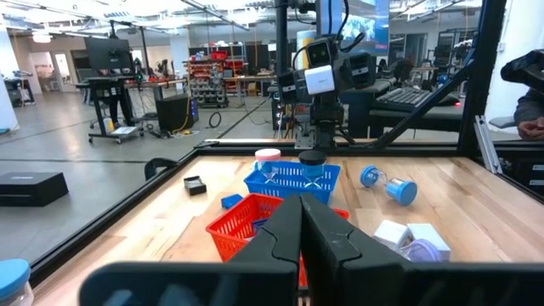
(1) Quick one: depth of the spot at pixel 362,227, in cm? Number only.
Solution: 42.6
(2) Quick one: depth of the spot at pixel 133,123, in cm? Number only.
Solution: 445.1
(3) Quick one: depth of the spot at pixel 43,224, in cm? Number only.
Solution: 200.5
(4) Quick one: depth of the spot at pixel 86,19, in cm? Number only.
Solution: 471.5
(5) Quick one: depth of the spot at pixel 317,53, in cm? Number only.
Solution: 55.8
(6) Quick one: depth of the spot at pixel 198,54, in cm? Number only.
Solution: 489.9
